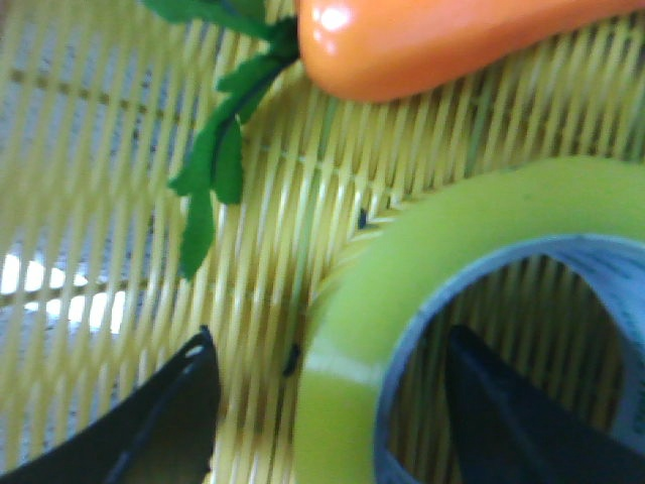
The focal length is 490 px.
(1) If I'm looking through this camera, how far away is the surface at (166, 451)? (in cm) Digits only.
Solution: 8.2
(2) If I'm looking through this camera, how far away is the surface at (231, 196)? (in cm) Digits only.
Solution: 13.5
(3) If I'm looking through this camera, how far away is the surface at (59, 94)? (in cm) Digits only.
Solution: 12.9
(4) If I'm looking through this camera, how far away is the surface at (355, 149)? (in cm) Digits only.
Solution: 13.9
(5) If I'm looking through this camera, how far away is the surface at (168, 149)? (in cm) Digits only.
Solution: 13.1
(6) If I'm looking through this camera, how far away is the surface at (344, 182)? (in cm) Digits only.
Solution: 13.9
